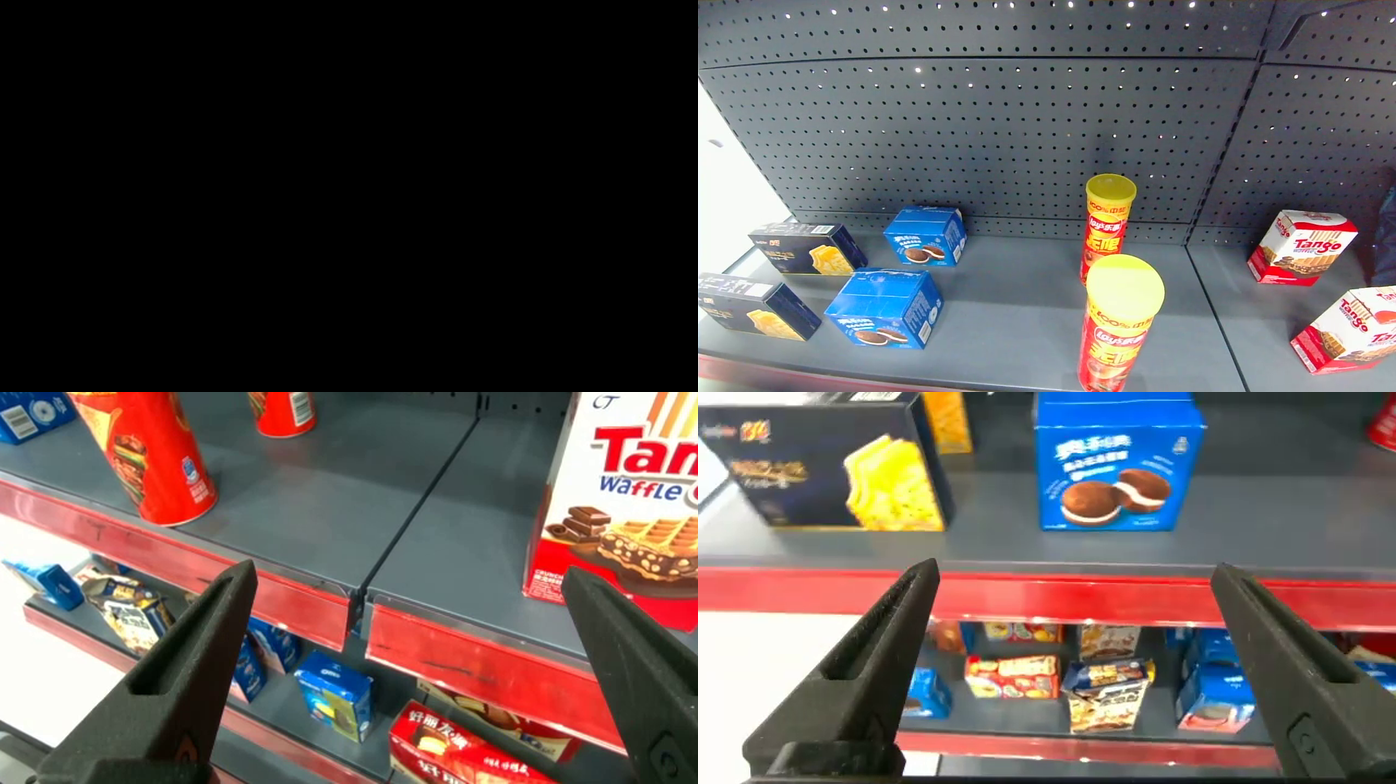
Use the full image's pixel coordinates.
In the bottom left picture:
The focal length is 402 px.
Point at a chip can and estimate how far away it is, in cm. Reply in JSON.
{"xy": [141, 441], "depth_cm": 29.6}
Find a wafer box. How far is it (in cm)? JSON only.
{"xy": [655, 490], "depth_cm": 19.3}
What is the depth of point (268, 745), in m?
0.67
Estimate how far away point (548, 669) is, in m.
0.24
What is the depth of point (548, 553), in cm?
24.2
